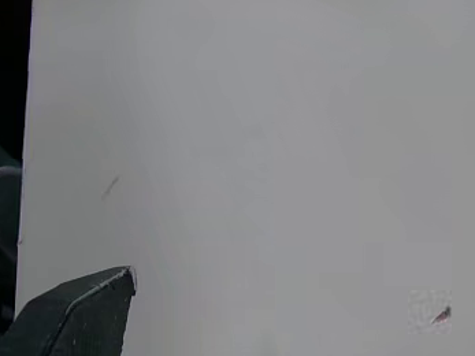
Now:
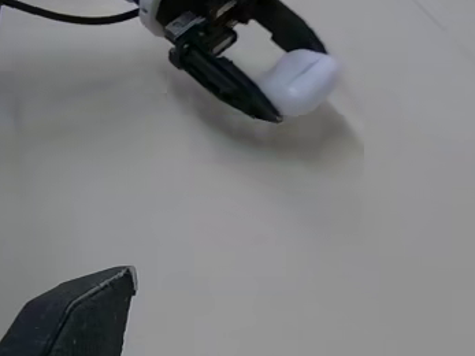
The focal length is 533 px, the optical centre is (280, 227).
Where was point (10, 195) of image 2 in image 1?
[75, 15]
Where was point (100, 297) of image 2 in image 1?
on the gripper
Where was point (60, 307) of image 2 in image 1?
on the gripper
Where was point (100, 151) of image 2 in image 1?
out of view
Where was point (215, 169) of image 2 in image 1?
out of view
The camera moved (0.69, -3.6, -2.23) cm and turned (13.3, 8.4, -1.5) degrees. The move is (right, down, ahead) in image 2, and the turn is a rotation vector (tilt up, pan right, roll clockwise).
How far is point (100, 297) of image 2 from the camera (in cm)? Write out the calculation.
In image 1: it moves with the camera, so can't triangulate
Depth ≈ 8.4 cm
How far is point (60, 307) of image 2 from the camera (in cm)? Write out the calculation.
In image 1: it moves with the camera, so can't triangulate
Depth ≈ 7.6 cm
